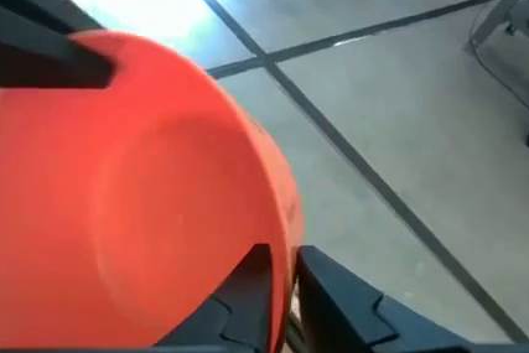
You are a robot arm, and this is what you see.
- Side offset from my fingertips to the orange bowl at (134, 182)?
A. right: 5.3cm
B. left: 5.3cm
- B.
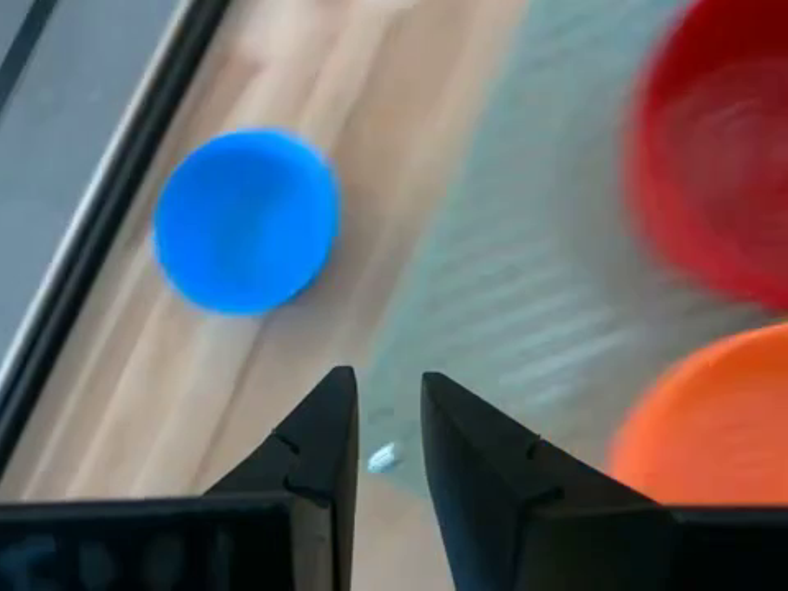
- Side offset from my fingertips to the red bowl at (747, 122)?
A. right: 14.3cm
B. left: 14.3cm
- A.
